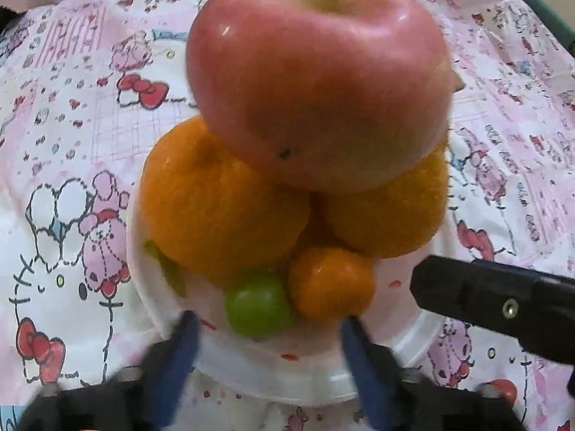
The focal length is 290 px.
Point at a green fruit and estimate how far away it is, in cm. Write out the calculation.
Position in the image: (258, 307)
Edges: (227, 315), (287, 295)
Span in the image = √((287 - 227)² + (315 - 295)²) = 63 px
Real span ≈ 3.0 cm
Depth = focal length × real span / span in the image = 290 × 3.0 / 63 = 13.8 cm
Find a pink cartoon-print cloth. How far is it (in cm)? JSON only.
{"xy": [35, 301], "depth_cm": 13.0}
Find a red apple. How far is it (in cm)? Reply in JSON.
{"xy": [320, 73], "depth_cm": 4.8}
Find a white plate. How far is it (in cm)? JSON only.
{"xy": [253, 368], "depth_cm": 12.6}
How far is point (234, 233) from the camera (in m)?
0.113
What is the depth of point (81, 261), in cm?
14.4
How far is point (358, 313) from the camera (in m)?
0.133
